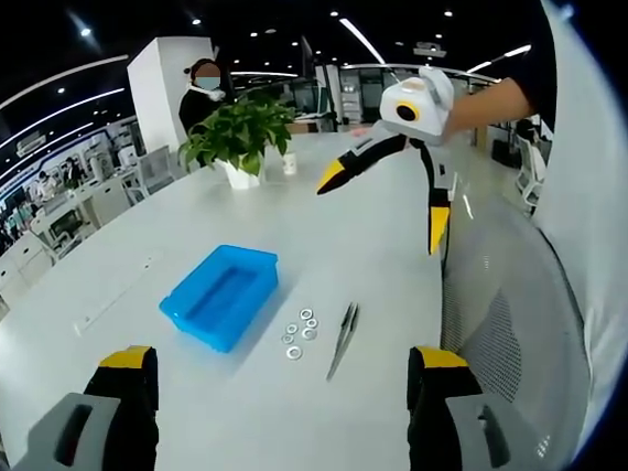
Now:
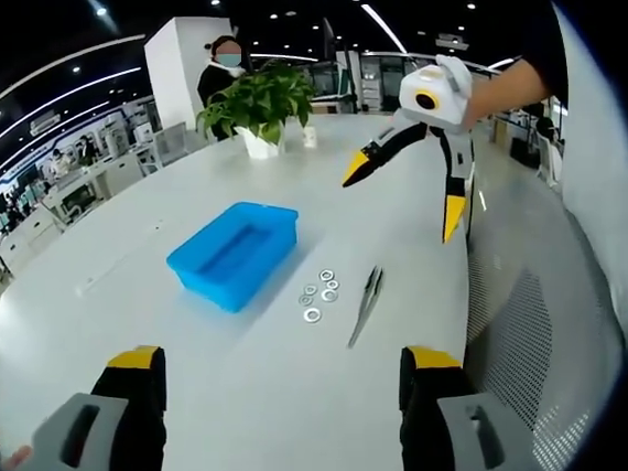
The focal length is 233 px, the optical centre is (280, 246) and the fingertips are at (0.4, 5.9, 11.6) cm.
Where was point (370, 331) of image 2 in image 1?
[346, 365]
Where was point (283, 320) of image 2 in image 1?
[268, 359]
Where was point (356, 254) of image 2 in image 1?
[336, 288]
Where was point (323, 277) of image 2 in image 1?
[303, 316]
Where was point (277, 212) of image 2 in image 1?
[258, 255]
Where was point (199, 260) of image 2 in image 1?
[190, 304]
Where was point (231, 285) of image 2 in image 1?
[220, 328]
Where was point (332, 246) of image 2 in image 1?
[311, 282]
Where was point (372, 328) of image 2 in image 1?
[348, 362]
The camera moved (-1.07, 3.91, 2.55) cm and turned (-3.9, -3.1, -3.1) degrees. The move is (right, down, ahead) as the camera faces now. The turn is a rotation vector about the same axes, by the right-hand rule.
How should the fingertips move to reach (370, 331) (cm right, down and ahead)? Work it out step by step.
In image 1: (346, 365)
Lens distortion: too large to triangulate
Depth by eye: about 22.2 cm
Right of the camera: about 9.5 cm
Down from the camera: about 8.9 cm
Offset = (right, down, depth) - fingertips = (9.5, 8.9, 22.2) - (0.4, 5.9, 11.6) = (9.1, 3.0, 10.6) cm
Between the fingers? no
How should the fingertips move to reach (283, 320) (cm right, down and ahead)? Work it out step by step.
In image 1: (268, 359)
Lens distortion: too large to triangulate
Depth by eye: about 25.3 cm
Right of the camera: about 0.3 cm
Down from the camera: about 8.3 cm
Offset = (right, down, depth) - fingertips = (0.3, 8.3, 25.3) - (0.4, 5.9, 11.6) = (-0.1, 2.4, 13.7) cm
Between the fingers? no
